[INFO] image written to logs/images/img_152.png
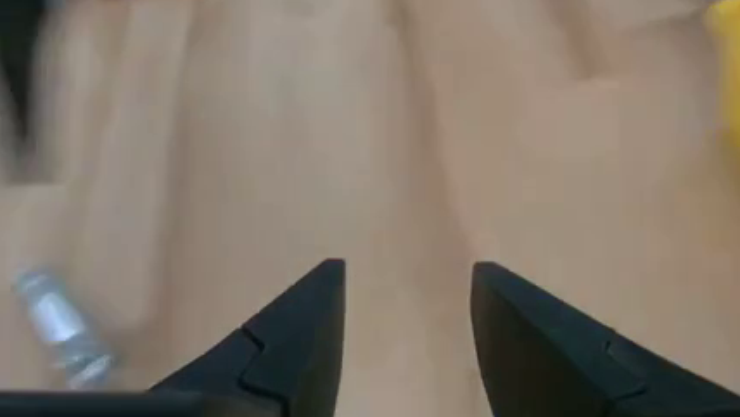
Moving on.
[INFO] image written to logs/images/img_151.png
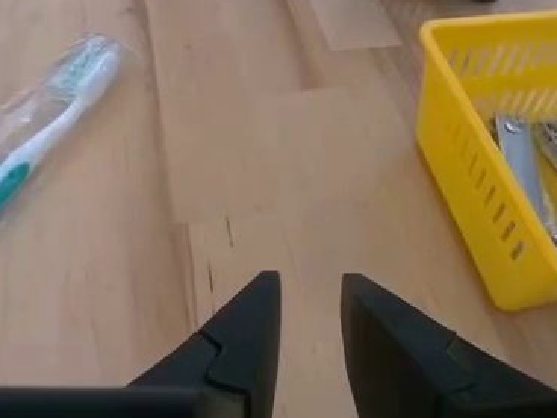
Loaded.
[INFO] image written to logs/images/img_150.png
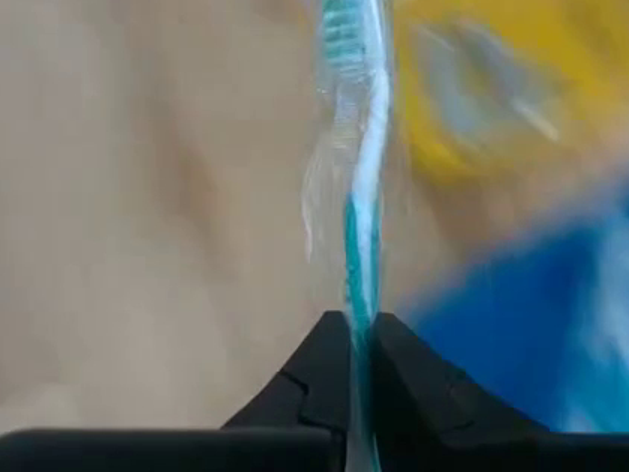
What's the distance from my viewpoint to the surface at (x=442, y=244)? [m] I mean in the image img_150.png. About 0.256 meters.
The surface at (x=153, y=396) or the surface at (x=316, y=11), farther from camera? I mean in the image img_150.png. The surface at (x=316, y=11).
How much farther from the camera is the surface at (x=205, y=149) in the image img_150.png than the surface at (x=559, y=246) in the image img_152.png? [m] 0.048 meters.
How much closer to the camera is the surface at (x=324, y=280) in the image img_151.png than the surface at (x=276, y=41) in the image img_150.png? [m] 0.097 meters.
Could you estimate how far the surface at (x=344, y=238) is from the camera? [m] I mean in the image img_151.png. About 0.202 meters.
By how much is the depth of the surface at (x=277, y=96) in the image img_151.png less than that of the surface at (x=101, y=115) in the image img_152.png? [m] 0.086 meters.
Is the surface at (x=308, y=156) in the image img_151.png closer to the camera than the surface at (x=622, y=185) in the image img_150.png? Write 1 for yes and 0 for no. 1
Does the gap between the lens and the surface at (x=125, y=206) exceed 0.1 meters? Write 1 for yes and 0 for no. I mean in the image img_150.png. 1
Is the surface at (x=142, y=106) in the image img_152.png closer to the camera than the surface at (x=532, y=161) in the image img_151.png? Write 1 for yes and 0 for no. 0
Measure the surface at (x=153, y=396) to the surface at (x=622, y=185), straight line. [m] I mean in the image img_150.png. About 0.274 meters.
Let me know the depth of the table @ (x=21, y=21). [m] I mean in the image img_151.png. About 0.258 meters.
